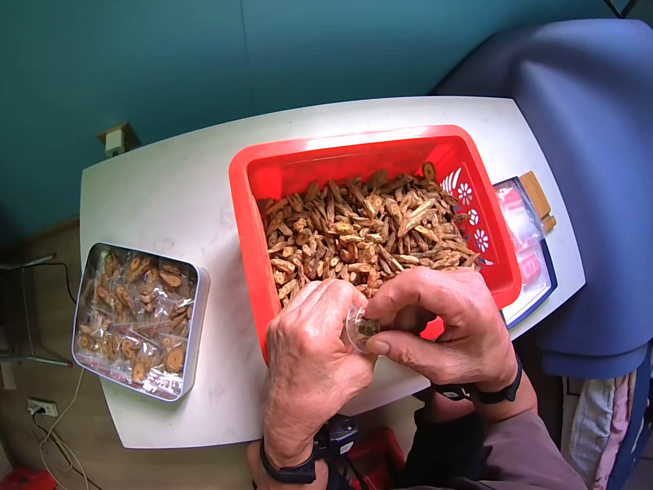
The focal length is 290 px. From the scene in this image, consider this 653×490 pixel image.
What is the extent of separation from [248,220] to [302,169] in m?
0.093

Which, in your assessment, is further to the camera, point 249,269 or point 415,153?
point 415,153

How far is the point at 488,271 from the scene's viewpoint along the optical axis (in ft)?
1.078

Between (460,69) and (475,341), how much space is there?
728 millimetres

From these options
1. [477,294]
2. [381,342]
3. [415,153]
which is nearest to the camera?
[477,294]

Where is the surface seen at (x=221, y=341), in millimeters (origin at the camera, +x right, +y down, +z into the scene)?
(-140, 133, 358)

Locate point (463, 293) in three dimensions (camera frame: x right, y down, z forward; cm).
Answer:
(8.2, 2.9, 15.7)

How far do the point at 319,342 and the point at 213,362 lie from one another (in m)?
0.248

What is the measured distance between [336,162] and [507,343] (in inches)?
9.86

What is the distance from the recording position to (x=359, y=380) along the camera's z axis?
0.189m

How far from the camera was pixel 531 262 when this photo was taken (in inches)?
17.27

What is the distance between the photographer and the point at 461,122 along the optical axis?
19.69 inches

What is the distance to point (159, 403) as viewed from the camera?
320 millimetres

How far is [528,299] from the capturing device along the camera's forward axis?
1.410 ft

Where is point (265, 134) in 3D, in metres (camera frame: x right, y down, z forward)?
(-0.096, -0.177, 0.430)

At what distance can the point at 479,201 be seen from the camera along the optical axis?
1.064 feet

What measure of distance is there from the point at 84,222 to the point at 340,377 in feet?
1.527

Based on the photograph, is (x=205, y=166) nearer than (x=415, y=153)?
No

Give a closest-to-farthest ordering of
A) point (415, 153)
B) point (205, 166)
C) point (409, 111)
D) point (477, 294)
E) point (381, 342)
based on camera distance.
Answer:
point (477, 294) < point (381, 342) < point (415, 153) < point (205, 166) < point (409, 111)

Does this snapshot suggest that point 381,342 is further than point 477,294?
Yes

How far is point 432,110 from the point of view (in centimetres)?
49.8

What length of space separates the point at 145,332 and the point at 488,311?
0.385 metres

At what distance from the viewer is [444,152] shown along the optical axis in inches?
14.30
